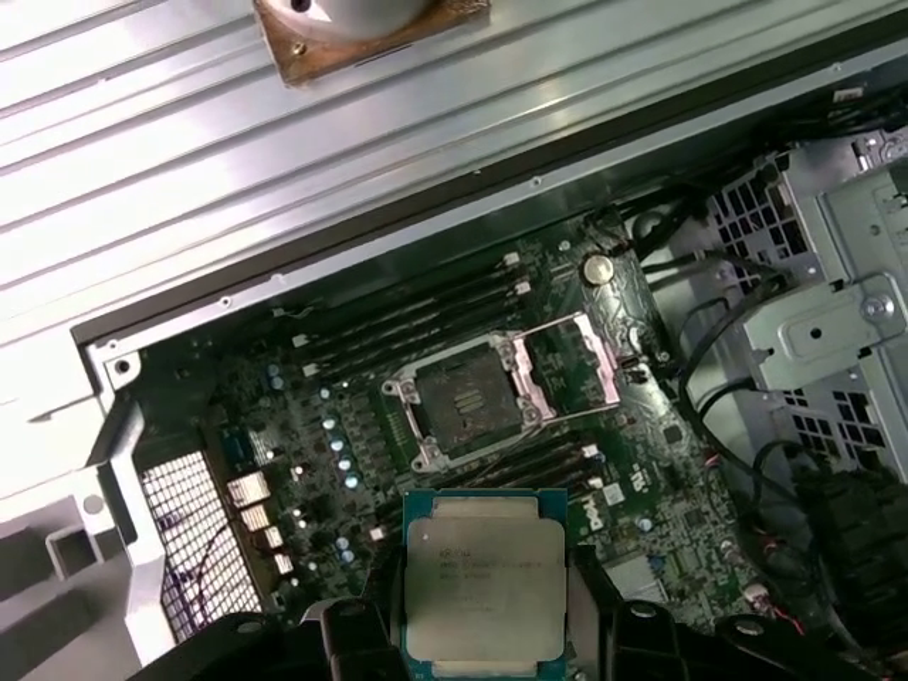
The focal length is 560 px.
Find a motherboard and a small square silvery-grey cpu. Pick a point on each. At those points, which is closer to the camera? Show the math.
Motherboard: pixel (505, 368), depth ≈ 38.0 cm
Small square silvery-grey cpu: pixel (487, 578), depth ≈ 14.9 cm
Compare the depths: 14.9 < 38.0
Closer: small square silvery-grey cpu
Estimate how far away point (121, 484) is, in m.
0.244
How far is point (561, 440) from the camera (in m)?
0.375
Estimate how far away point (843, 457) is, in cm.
34.8
